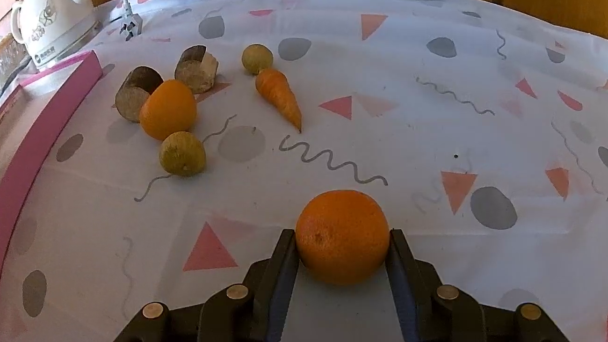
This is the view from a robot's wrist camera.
Tell me how wide the orange at 340,221 is. I need it in millimetres.
36 millimetres
Which is more close to camera, the carrot at 279,96 or the orange at 340,221?
the orange
